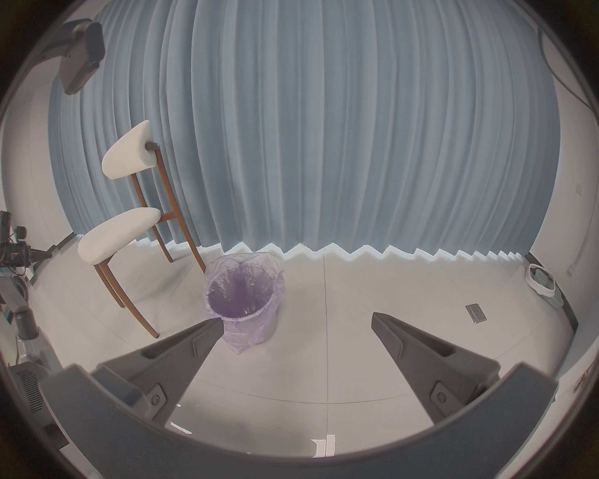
The distance between the camera and the spot at (341, 368) comes out to 45.5 cm.
Seen from the camera, the spot at (201, 253) lies at a depth of 99.0 cm.
The spot at (326, 356) lies at a distance from the spot at (341, 368) of about 7.1 cm.
The estimated depth of the spot at (400, 164) from the camera is 65.7 cm.
A string stretched from the spot at (211, 121) to the spot at (343, 272) would measure 103.7 cm.
From the look of it, the spot at (211, 121) is 62.3 cm from the camera.
